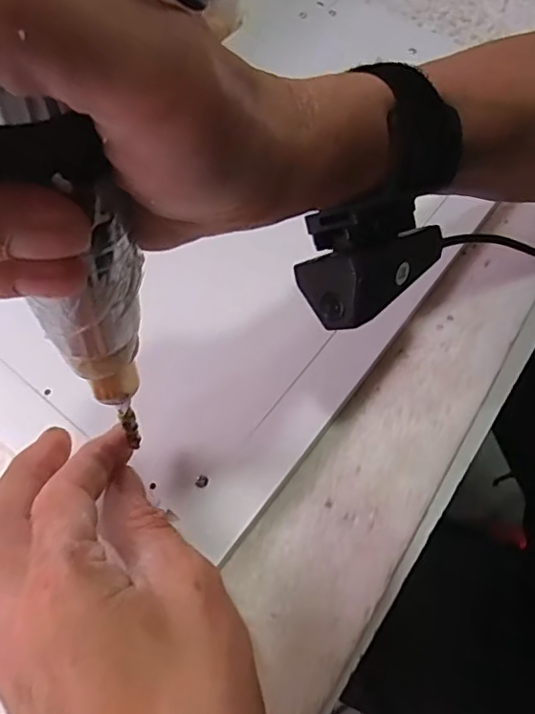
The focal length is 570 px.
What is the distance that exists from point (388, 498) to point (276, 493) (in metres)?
0.057

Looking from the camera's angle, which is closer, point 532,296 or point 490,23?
point 532,296

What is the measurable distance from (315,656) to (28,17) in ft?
0.886

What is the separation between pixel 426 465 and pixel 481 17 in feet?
1.327

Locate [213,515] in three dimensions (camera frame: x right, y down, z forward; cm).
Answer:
(-2.3, 7.4, 29.2)

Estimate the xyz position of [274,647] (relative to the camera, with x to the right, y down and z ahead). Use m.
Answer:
(0.006, 0.127, 0.275)

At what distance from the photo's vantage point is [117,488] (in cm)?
26.0

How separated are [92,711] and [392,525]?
0.153 metres

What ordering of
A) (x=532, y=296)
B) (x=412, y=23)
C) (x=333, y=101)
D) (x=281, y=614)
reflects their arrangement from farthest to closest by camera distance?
(x=412, y=23), (x=532, y=296), (x=281, y=614), (x=333, y=101)

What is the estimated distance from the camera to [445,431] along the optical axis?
0.309 metres

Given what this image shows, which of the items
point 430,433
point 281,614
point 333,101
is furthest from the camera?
point 430,433

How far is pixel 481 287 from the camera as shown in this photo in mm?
345

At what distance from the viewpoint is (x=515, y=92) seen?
21.2cm

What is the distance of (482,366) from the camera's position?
323 millimetres

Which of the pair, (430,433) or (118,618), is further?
(430,433)

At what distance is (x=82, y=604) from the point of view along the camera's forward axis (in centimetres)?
20.0

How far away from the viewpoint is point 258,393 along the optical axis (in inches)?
12.29

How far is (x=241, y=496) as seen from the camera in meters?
0.296

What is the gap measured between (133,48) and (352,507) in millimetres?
250

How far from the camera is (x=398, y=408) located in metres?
0.315

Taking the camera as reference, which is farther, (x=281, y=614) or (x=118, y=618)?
(x=281, y=614)

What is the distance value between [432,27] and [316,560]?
0.434 metres

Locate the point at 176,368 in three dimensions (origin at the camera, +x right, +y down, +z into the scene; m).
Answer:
(-0.045, 0.004, 0.310)
